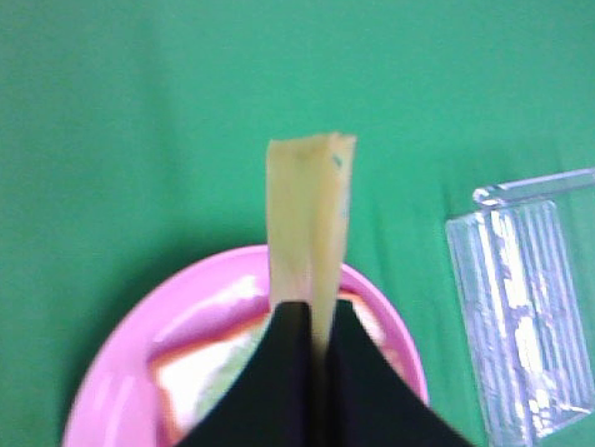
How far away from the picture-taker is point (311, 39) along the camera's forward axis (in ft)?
1.319

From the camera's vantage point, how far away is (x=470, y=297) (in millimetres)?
448

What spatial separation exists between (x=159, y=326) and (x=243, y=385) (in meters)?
0.251

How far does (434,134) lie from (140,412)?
0.887 feet

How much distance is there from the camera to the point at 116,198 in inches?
13.08

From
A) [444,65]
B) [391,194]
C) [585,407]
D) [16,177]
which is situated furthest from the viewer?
[585,407]

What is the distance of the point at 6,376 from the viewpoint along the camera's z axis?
11.85 inches

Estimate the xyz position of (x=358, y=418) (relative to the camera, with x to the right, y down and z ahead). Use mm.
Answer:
(8, 24, 79)

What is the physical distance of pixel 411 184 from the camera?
43.2 centimetres

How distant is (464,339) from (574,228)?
0.152 meters

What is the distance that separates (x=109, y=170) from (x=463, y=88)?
274 mm

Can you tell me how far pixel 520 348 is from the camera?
1.538ft

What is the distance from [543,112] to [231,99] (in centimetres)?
28.2

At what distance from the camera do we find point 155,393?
32.8 cm

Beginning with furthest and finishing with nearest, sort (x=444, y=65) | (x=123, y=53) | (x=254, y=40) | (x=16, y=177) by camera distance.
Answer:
(x=444, y=65) → (x=254, y=40) → (x=123, y=53) → (x=16, y=177)

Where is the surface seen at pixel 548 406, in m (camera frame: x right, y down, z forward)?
(0.190, 0.137, 0.477)

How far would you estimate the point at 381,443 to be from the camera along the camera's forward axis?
73 millimetres

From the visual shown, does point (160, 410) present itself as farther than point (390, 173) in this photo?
No

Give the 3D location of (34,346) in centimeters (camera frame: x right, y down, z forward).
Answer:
(-12.7, 5.9, 30.8)

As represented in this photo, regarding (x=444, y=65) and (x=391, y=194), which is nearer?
(x=391, y=194)

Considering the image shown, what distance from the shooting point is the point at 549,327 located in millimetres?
486

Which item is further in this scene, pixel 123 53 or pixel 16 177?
pixel 123 53

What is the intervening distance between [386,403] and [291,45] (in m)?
0.342
